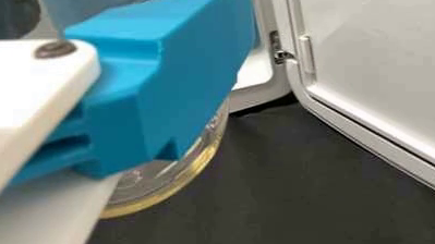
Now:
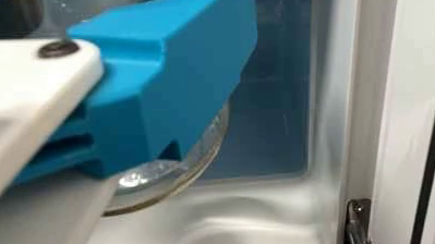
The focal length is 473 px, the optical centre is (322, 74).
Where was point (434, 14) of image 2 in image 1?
out of view
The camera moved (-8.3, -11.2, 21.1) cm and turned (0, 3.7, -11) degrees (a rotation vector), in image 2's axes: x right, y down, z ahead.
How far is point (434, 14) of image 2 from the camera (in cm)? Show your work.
In image 1: out of view, so can't triangulate
Estimated depth ≈ 16.2 cm
